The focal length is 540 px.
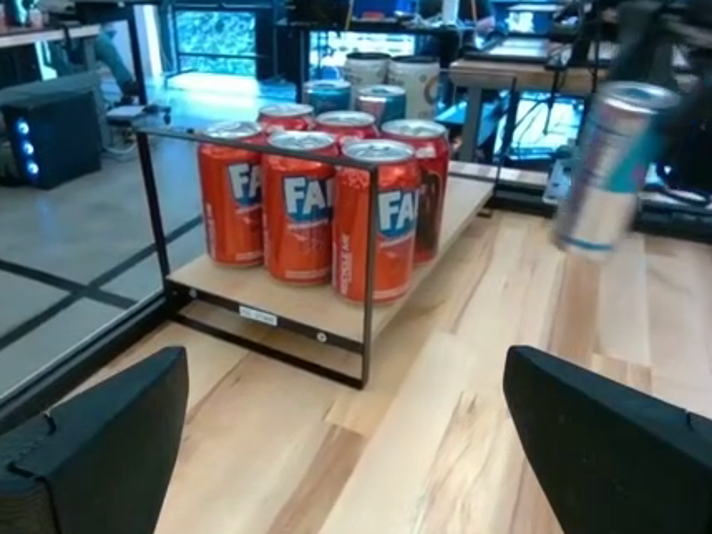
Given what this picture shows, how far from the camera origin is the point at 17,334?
1.693m

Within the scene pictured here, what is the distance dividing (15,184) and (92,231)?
0.955 meters

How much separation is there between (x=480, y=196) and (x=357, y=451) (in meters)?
0.424

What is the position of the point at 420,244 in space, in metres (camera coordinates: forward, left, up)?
(0.500, -0.057, 0.020)

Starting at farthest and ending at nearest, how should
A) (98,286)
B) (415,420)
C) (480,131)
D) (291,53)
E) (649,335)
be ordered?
(291,53) → (480,131) → (98,286) → (649,335) → (415,420)

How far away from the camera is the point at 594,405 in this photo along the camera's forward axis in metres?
0.083

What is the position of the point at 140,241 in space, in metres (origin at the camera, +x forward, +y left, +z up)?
(2.406, 1.004, 0.120)

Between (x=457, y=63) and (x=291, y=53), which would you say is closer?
(x=457, y=63)

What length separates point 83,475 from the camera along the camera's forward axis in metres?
0.061

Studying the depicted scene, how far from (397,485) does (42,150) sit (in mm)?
3161

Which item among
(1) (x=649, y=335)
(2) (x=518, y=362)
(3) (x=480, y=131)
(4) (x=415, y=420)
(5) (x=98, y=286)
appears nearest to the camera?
(2) (x=518, y=362)

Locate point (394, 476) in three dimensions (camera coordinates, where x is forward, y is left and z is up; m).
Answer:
(0.364, -0.025, -0.142)

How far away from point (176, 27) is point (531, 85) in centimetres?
380.0

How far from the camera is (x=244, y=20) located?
4.700 metres

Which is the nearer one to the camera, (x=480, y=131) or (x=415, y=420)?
(x=415, y=420)

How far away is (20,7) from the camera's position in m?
3.161

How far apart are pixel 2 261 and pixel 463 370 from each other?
2.315 meters

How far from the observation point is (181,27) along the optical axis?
15.742 feet

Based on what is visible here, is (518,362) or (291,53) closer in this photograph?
(518,362)

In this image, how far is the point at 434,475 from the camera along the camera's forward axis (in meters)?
0.368

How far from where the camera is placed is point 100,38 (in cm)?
362.4

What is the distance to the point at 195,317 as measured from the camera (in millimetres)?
511

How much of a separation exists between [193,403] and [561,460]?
1.209ft
